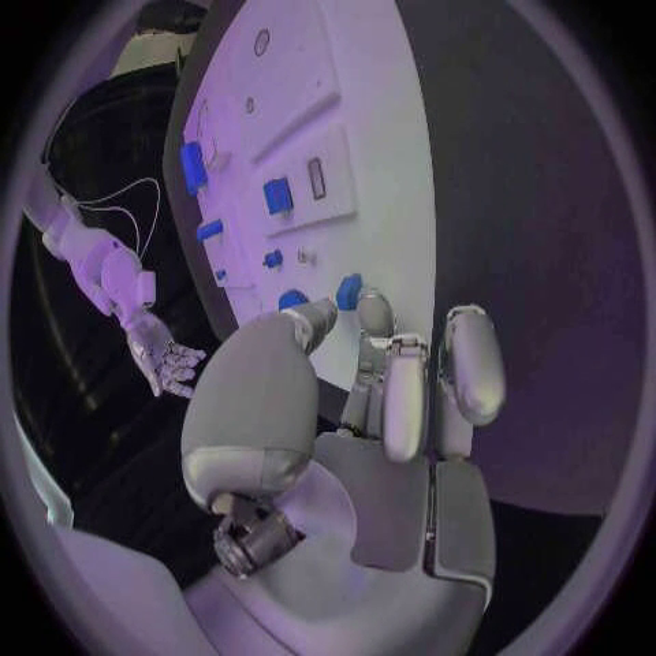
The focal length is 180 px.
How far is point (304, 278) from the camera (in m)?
0.19
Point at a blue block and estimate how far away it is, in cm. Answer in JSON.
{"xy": [276, 192], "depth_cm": 12.8}
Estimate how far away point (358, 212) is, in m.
0.12
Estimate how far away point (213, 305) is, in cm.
49.7
